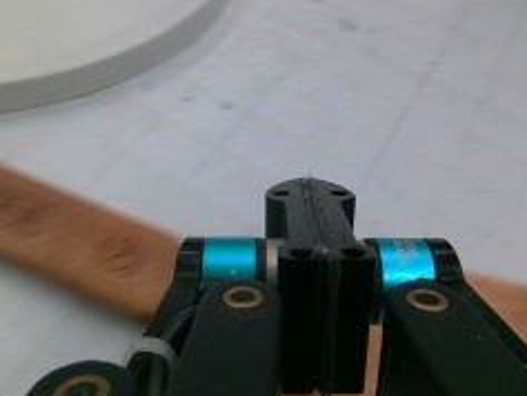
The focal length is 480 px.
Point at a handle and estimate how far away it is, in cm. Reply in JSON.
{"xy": [85, 248], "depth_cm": 12.7}
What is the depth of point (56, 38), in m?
0.167
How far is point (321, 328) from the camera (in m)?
0.075
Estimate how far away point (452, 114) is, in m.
0.181
